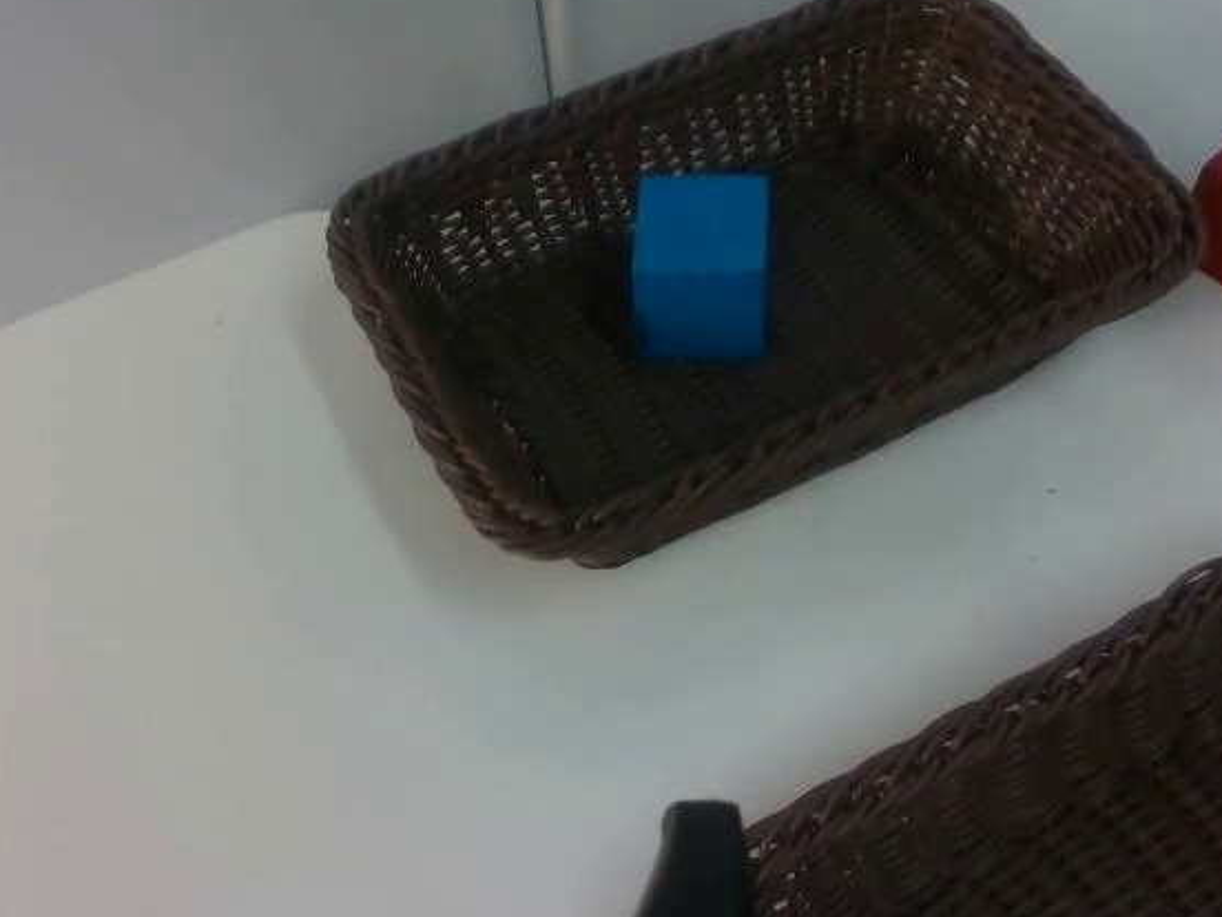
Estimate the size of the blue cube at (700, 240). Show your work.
Actual size ≈ 6.8 cm
Endpoints: (700, 176), (700, 357)
Size in pixels = 357 − 176 = 181 px
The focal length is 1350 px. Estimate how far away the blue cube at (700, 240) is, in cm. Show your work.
Depth = focal length × actual size ÷ size in pixels = 1350 × 6.8 ÷ 181 = 50.7 cm
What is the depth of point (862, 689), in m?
0.481
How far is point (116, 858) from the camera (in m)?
0.464
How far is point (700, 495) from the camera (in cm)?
44.4
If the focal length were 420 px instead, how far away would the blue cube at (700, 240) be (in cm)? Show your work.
Depth = focal length × actual size ÷ size in pixels = 420 × 6.8 ÷ 181 = 15.8 cm
